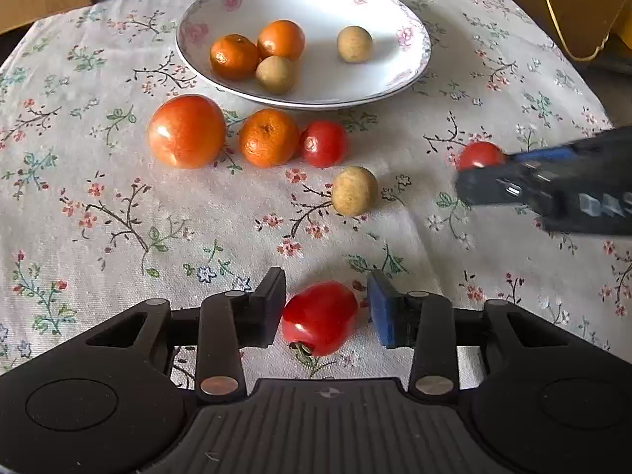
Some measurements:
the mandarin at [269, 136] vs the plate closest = The mandarin
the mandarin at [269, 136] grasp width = 3.3 centimetres
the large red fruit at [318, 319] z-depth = 13.3 centimetres
